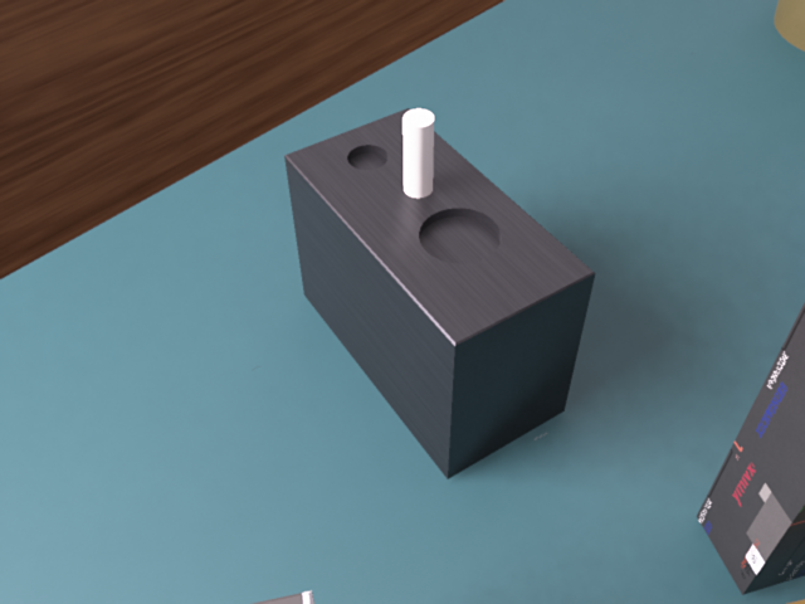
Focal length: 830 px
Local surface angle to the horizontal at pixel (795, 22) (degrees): 86 deg
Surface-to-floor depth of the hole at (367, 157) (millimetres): 3 millimeters
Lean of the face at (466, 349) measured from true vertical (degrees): 0 deg
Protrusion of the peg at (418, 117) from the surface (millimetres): 28 millimeters
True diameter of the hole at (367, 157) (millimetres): 14 millimeters
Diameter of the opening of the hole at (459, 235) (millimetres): 26 millimeters
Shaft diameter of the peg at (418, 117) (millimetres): 9 millimeters
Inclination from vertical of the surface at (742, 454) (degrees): 0 deg
